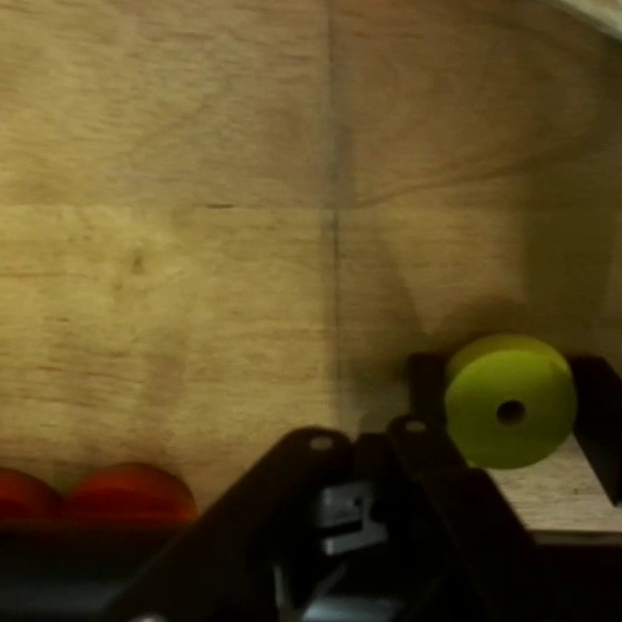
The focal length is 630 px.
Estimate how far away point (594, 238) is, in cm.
15.6
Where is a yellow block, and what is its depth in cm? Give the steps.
Location: (512, 389)
Edges: (500, 333), (519, 467)
Span in pixels = sqrt((519 - 500)^2 + (467 - 333)^2) = 135 px
Physical span ≈ 3.5 cm
Depth = focal length * physical span / span in pixels = 630 * 3.5 / 135 = 16.3 cm
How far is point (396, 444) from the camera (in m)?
0.120
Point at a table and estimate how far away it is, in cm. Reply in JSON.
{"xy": [185, 285], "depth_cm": 16.0}
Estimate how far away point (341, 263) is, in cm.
15.8
